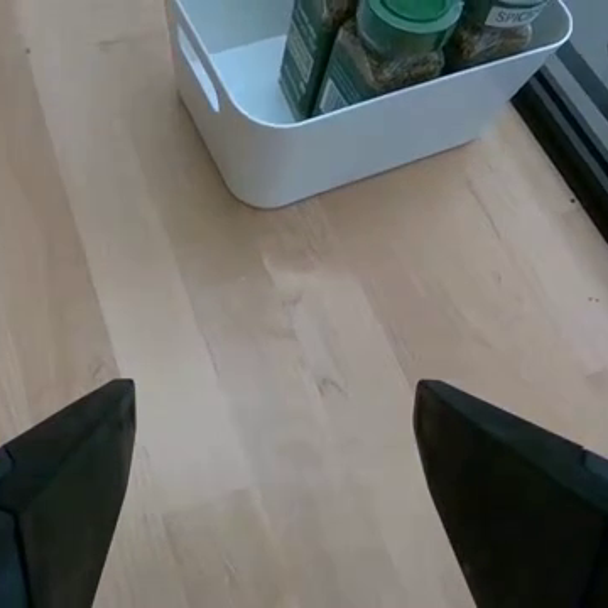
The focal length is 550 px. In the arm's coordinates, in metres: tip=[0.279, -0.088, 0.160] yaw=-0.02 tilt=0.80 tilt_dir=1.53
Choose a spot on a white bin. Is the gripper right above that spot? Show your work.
White bin: pixel (286, 159)
Going straight down, the gripper lands at: (239, 494)
Offset right in the image ≈ 0.022 m
Offset up in the image ≈ 0.151 m
Image right, in the arm's axes = (cos(yaw), sin(yaw)) = (cos(-0.02), sin(-0.02)) = (1.000, -0.020)
Image up, in the arm's axes = (-sin(yaw), cos(yaw)) = (0.020, 1.000)
Move = offset right · image right + offset up · image up = 0.022 · (1.000, -0.020) + 0.151 · (0.020, 1.000) = (0.025, 0.151) m
Goal = tip + move = (0.279, -0.088) + (0.025, 0.151) = (0.304, 0.063) m
Length of the move = √(0.025² + 0.151²) = 0.153 m
Lined up (within 0.02 m)? 0.153 ≥ 0.02, so no
